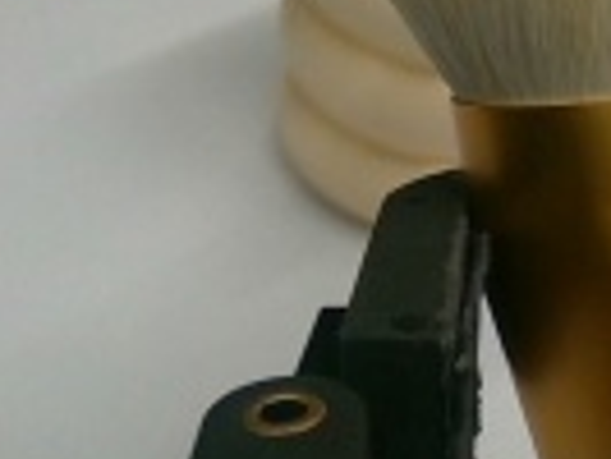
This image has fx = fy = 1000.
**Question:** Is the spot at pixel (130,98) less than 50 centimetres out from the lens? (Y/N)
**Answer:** Y.

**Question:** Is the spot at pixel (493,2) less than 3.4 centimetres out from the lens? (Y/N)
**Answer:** N.

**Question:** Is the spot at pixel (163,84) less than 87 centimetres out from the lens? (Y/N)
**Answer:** Y.

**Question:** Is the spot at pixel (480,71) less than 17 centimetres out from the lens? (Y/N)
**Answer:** Y.

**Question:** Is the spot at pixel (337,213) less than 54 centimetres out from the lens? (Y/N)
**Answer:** Y.

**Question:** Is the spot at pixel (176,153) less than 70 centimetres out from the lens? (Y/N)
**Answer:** Y.

